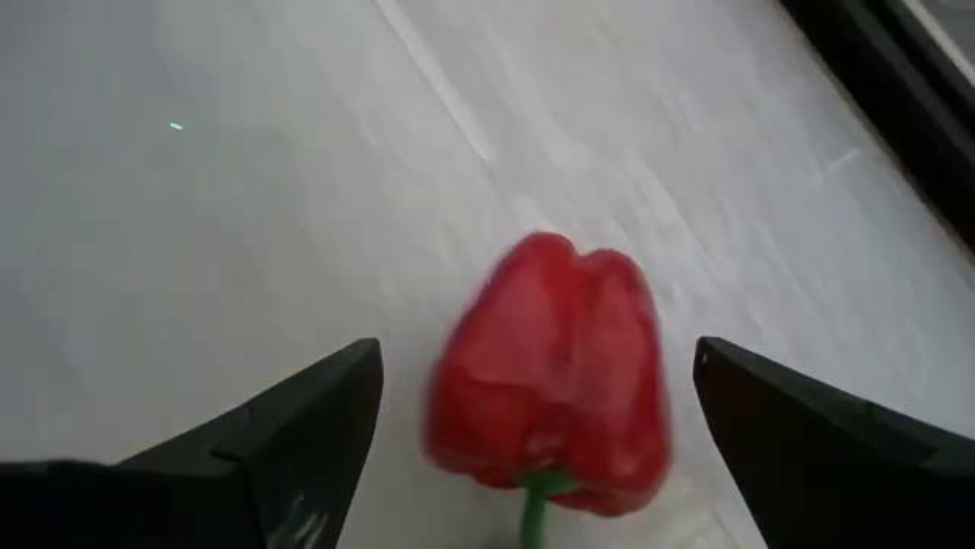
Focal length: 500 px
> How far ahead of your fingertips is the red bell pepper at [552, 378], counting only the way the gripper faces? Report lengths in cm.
0.9 centimeters.
